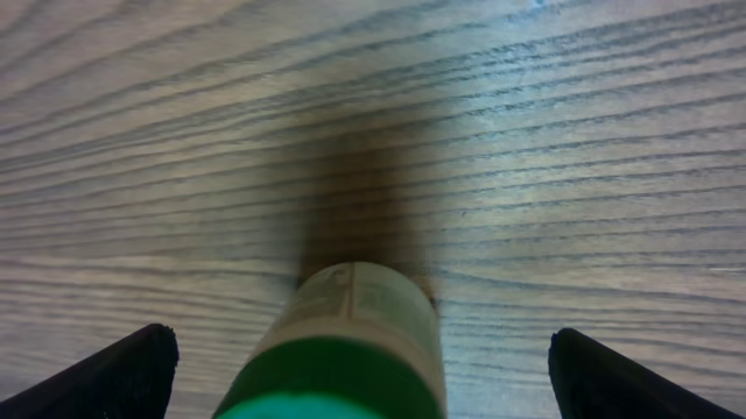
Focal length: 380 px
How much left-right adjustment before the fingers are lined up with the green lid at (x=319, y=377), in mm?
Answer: left 11 mm
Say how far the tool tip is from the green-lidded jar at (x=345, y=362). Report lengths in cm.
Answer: 0.7 cm
